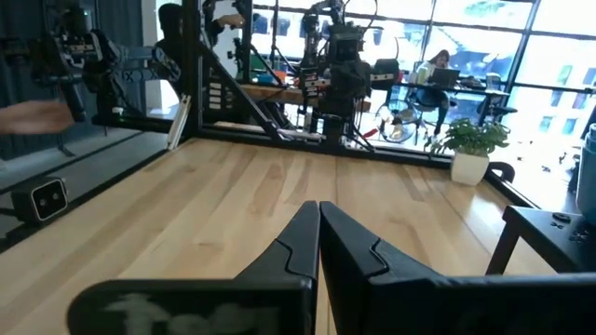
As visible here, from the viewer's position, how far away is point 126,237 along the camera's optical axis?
37.6 centimetres

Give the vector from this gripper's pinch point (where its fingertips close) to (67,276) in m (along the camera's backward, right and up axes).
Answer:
(-0.199, -0.245, -0.096)

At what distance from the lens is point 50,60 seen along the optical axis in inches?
25.87

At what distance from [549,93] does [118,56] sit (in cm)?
500.0

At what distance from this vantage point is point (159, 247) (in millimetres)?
368

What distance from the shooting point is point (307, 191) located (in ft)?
1.818

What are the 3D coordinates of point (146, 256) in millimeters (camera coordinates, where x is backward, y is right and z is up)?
(-350, -173, -105)

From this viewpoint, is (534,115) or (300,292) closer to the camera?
(300,292)

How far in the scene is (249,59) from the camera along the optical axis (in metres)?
1.954

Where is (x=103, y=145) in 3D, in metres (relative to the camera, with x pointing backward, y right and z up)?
(-2.943, -1.877, 0.198)

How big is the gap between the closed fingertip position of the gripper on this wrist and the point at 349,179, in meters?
0.526

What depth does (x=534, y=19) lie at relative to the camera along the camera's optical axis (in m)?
3.809

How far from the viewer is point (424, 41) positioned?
3998mm

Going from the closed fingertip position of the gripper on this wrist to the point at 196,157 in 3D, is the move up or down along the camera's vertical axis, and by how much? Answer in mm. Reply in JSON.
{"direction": "up", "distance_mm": 36}

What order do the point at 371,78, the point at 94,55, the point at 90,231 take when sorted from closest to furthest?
1. the point at 90,231
2. the point at 371,78
3. the point at 94,55

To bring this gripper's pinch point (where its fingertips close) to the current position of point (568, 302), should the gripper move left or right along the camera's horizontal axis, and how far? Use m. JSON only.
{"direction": "right", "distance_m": 0.021}

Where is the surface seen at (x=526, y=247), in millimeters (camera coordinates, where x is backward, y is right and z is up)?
(-442, 340, -121)

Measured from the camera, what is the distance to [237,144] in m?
0.766

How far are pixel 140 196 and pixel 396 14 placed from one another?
430.7 cm

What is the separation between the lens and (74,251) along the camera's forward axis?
344mm

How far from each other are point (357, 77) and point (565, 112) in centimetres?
489.5

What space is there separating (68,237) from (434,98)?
4.042m

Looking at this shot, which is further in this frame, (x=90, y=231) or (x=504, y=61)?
(x=504, y=61)

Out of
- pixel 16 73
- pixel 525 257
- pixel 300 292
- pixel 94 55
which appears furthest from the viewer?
pixel 16 73

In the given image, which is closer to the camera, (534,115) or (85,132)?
(85,132)

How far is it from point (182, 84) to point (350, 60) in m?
0.418

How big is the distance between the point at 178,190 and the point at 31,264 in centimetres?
21.7
